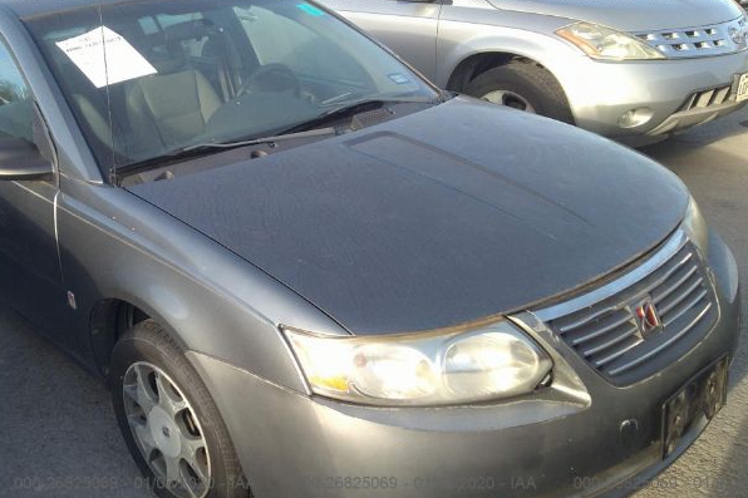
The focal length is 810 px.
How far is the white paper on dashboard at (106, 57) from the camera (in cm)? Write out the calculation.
Opposite edges: (56, 44), (157, 73)
Physical size ≈ 38.3 cm
Apparent size = √((157 - 56)² + (73 - 44)²) = 105 px
Distance = focal length × physical size / apparent size = 810 × 38.3 / 105 = 295.5 cm
